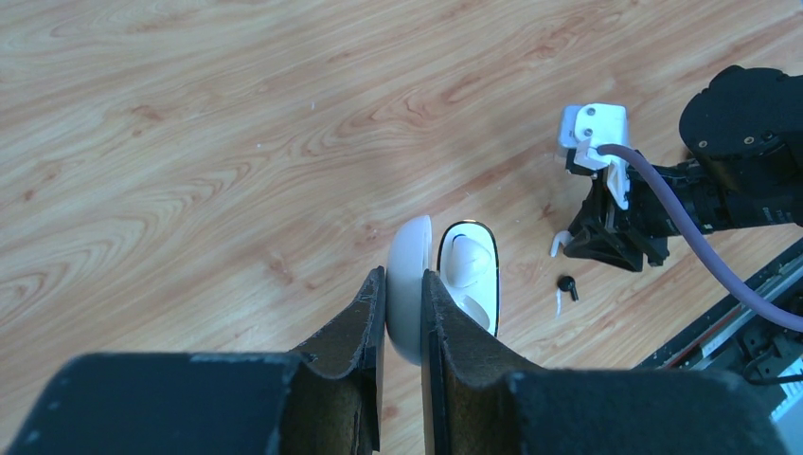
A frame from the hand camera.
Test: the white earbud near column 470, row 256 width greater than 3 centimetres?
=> no
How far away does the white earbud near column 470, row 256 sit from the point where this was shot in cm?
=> 14.7
